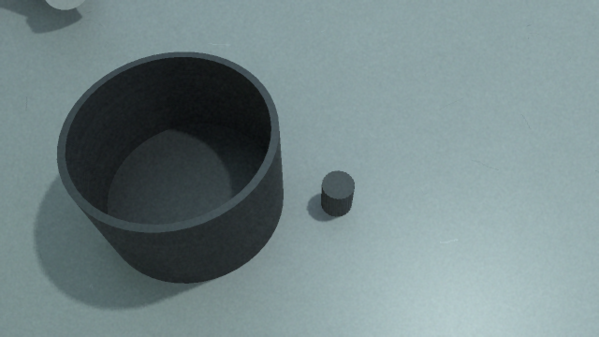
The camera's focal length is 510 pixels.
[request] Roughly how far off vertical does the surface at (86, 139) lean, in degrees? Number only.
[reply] 0
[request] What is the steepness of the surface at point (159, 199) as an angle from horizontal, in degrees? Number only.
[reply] 0
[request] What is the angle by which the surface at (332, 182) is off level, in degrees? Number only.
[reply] 0
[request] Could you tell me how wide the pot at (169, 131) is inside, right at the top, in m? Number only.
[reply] 0.093
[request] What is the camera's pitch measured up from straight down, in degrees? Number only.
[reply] 32
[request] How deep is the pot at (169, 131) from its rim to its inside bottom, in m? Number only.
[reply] 0.056
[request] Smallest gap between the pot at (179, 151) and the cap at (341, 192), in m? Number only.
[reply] 0.021
